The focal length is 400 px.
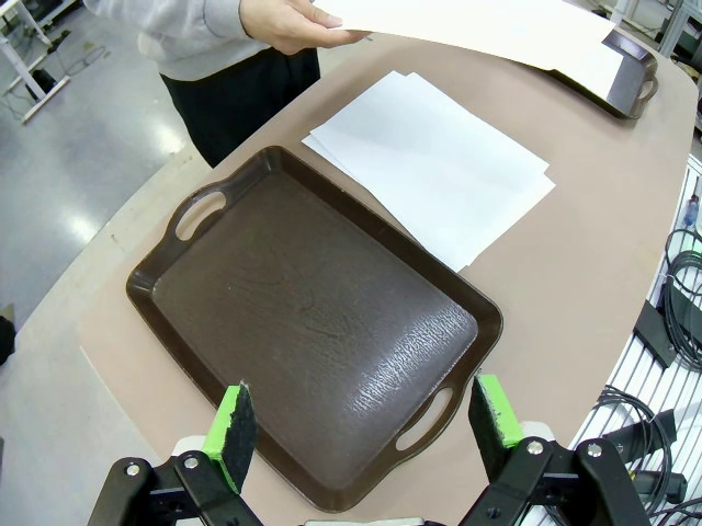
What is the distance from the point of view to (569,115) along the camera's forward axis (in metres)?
0.552

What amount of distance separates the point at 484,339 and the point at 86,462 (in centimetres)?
163.3

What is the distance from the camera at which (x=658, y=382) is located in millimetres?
513

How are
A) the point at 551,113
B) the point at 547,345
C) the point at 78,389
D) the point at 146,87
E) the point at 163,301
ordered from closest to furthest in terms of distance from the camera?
the point at 547,345 → the point at 163,301 → the point at 551,113 → the point at 78,389 → the point at 146,87

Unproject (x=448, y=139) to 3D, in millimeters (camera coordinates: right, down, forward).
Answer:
(141, -188, 544)

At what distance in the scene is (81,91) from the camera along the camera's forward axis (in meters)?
2.148

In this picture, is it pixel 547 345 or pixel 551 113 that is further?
pixel 551 113

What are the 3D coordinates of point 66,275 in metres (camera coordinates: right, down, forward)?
(-1.377, 0.031, 1.570)

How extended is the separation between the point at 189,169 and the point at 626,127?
1733mm

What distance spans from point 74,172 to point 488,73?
7.274 feet

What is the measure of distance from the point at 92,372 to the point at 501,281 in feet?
5.283

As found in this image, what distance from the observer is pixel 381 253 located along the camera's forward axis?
47.9 centimetres

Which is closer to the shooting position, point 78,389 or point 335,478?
point 335,478

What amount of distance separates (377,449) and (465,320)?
17.6 cm

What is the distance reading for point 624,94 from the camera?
0.559m

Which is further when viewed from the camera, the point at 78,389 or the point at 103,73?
the point at 103,73

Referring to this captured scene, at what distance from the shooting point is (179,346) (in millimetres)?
446

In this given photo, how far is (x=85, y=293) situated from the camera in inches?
59.96

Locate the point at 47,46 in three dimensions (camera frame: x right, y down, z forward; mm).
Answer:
(-2869, -2107, 2492)

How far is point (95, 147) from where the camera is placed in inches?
74.32

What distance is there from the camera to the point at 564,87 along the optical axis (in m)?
0.576

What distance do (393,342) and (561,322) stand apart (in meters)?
0.209

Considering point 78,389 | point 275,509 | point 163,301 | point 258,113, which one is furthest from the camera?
point 78,389
